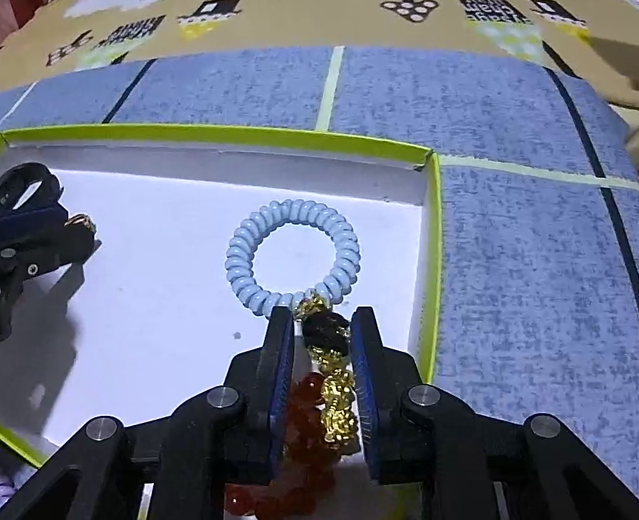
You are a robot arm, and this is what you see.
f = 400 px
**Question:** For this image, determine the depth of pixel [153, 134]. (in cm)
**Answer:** Around 17.8 cm.

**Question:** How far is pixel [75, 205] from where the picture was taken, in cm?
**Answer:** Around 19.2 cm.

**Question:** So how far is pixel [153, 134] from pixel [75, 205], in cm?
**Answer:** Around 6.5 cm.

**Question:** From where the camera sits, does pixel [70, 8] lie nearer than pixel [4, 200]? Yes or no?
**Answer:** No.

